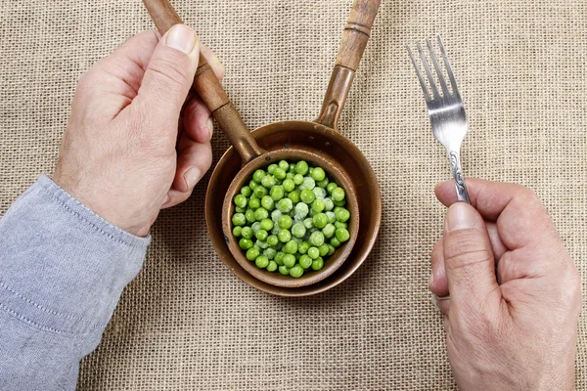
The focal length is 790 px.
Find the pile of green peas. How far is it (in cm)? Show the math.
Position in the image: (291, 218)
Edge pixels: (235, 236), (345, 200)
Size in pixels = √((345 − 235)² + (236 − 200)²) = 116 px
True size ≈ 7.7 cm
Depth = focal length × true size / size in pixels = 790 × 7.7 / 116 = 52.4 cm
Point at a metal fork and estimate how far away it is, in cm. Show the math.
Position in the image: (444, 113)
Edge pixels: (427, 39), (468, 201)
Size in pixels = √((468 − 427)² + (201 − 39)²) = 167 px
True size ≈ 11.2 cm
Depth = focal length × true size / size in pixels = 790 × 11.2 / 167 = 53.0 cm
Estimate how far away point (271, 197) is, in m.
0.527
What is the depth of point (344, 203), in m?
0.531
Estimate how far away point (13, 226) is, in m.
0.492
